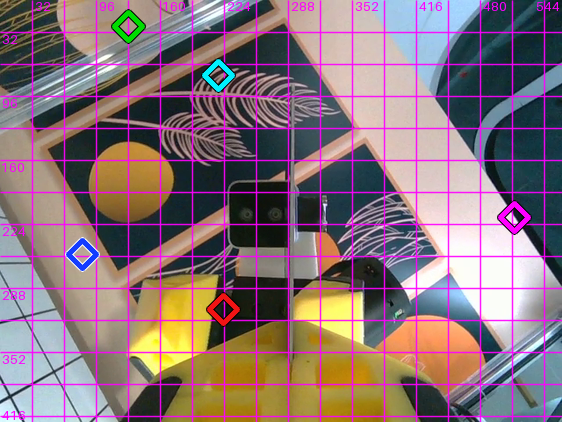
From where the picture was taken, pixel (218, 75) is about 806 mm away.
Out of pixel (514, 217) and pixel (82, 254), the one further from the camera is pixel (514, 217).
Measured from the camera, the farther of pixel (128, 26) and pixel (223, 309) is pixel (128, 26).
